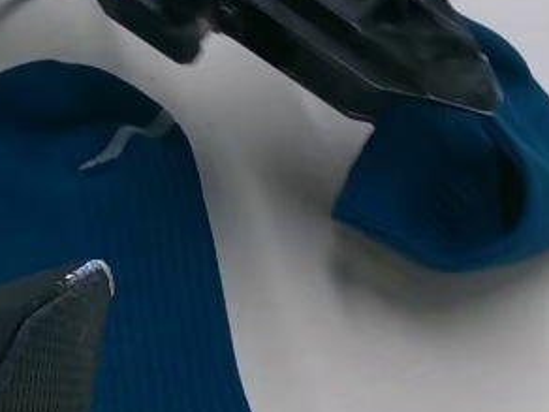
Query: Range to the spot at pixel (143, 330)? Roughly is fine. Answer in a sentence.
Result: It's roughly 20 cm from the lens.
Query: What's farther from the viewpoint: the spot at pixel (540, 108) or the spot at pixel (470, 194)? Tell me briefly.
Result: Looks like the spot at pixel (540, 108).
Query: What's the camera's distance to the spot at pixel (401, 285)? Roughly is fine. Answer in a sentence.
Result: The camera is 24 cm from the spot at pixel (401, 285).
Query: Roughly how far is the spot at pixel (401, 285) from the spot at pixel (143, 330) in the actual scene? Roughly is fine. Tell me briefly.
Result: Around 8 cm.
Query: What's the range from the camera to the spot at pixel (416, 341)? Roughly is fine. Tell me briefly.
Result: 23 cm, roughly.
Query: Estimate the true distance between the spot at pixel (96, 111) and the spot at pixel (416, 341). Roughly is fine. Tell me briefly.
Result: roughly 13 cm
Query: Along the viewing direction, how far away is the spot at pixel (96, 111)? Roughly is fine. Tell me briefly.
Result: 24 cm.
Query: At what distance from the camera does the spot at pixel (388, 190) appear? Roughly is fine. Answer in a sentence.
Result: I'd say 22 cm.
